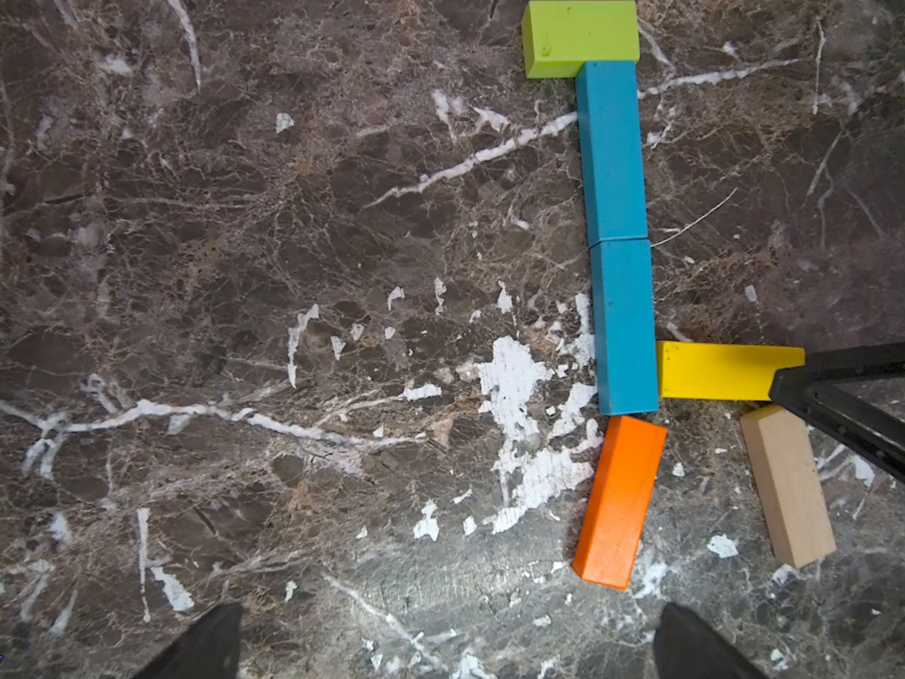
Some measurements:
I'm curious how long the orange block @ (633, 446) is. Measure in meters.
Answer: 0.090 metres
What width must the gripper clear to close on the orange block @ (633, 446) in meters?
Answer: 0.033 metres
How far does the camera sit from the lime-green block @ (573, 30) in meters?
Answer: 0.231 metres
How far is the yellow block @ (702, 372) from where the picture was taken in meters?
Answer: 0.246 metres
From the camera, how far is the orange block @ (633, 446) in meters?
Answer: 0.245 metres
